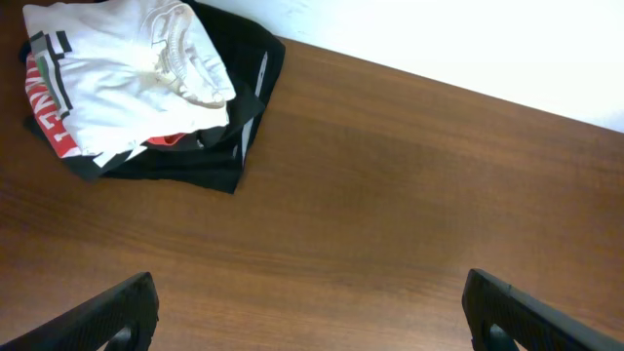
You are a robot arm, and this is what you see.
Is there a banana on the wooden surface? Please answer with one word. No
Camera-to-point at x=468, y=39 range in metres? Round it. Just the number. 0.53
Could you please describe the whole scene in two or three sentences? A brown wooden surface fills most of the view, with a bright white area beyond its far edge. A pile of folded fabric in white, black and red lies towards the upper left. Two dark gripper fingers reach in from the bottom left and bottom right corners.
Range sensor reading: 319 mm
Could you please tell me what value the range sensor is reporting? The range sensor is reporting 319 mm.
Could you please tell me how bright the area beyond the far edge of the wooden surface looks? It looks very bright, almost plain white.
